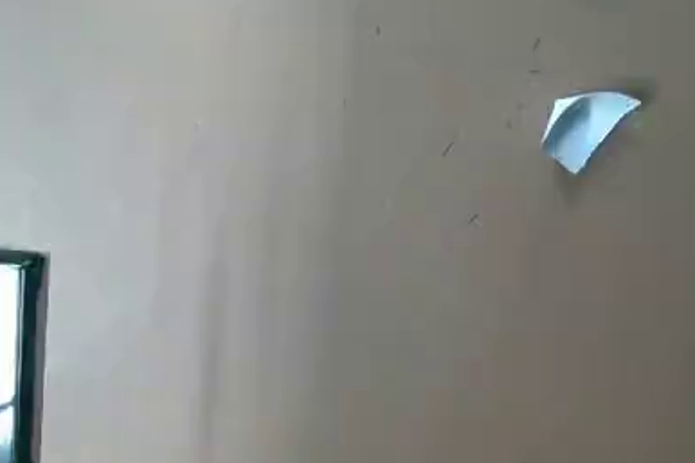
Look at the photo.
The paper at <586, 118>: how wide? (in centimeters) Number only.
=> 6.1
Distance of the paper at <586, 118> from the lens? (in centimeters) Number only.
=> 52.3
